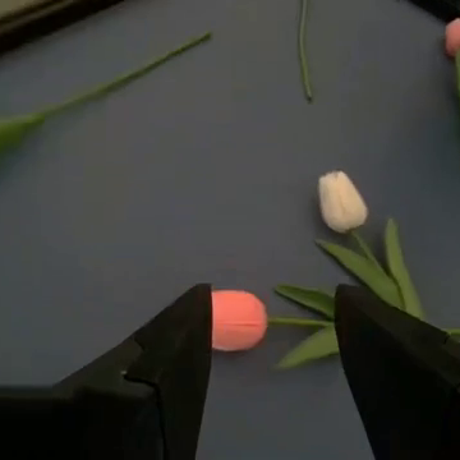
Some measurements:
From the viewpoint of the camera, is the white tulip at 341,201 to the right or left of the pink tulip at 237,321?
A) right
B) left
A
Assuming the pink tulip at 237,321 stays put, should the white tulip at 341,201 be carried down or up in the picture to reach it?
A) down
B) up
A
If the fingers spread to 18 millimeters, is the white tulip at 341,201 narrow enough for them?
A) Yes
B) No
B
